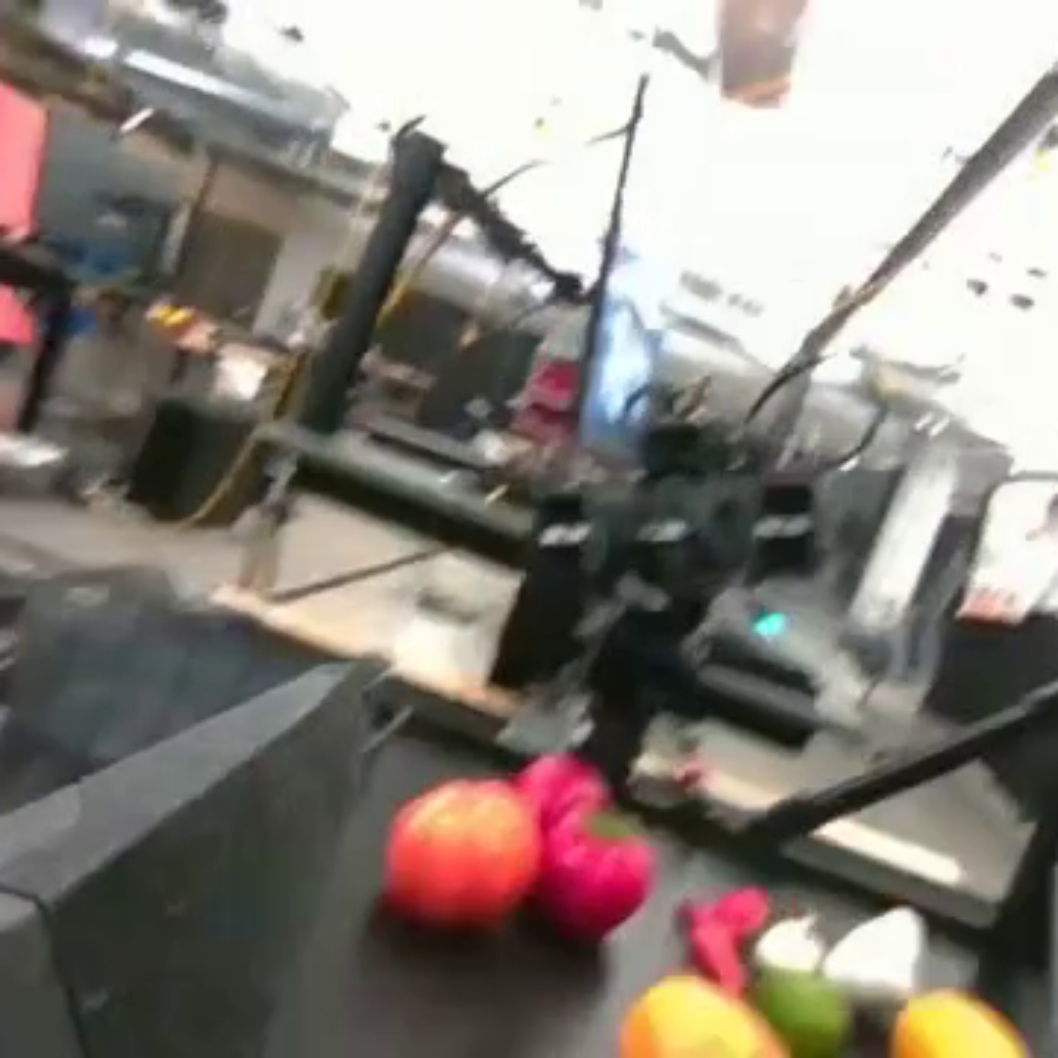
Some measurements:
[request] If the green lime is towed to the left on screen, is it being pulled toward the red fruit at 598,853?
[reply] yes
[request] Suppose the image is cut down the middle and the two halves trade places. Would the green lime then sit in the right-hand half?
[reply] no
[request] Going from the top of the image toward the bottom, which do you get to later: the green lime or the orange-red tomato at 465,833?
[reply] the green lime
